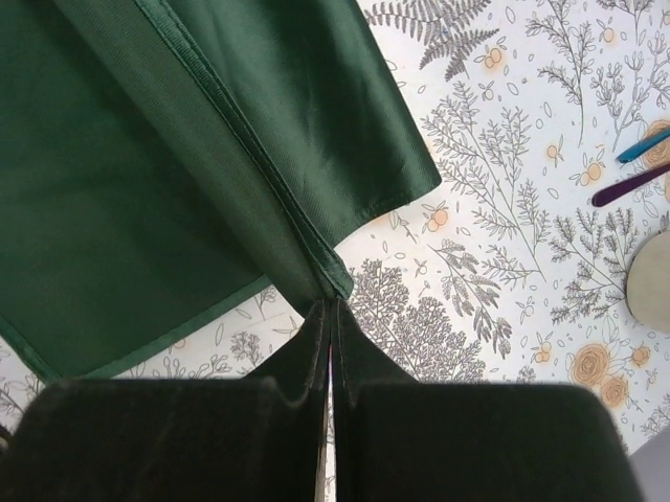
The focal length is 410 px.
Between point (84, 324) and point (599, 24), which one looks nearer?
point (84, 324)

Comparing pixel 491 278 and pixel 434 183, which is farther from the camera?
pixel 491 278

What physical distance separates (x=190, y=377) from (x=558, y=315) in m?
0.27

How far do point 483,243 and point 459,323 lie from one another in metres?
0.06

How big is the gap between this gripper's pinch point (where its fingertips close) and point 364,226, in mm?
117

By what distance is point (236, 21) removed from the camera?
0.707 ft

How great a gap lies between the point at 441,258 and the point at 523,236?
0.222 ft

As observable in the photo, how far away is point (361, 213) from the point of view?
256mm

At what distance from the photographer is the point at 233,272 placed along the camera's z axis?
239 mm

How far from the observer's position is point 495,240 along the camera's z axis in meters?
0.29

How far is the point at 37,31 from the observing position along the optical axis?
19.3 cm

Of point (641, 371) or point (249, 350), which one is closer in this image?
point (249, 350)

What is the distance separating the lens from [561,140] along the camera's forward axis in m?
0.29

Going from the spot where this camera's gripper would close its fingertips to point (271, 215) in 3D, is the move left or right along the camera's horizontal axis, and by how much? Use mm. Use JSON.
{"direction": "left", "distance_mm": 23}

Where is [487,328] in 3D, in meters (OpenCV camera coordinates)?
(0.110, 0.053, 0.298)

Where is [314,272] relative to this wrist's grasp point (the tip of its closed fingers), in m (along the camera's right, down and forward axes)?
(-0.007, -0.012, 0.013)

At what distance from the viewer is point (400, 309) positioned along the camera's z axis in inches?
10.83

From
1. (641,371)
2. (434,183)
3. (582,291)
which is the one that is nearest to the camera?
(434,183)

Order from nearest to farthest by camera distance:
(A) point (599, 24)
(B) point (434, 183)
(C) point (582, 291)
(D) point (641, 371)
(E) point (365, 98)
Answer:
(E) point (365, 98) → (B) point (434, 183) → (A) point (599, 24) → (C) point (582, 291) → (D) point (641, 371)

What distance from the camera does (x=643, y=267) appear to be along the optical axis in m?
0.32

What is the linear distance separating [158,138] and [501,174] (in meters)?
0.22

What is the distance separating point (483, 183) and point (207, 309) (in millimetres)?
195

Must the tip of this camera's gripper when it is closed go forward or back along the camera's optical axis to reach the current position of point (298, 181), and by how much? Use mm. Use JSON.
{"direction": "forward", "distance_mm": 90}

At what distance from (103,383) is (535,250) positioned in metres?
0.31

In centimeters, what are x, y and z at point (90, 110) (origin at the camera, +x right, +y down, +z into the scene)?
(-12.3, -7.3, 20.4)

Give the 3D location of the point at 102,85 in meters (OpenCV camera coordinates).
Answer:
(-0.117, -0.085, 0.204)

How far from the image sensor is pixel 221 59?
0.21 metres
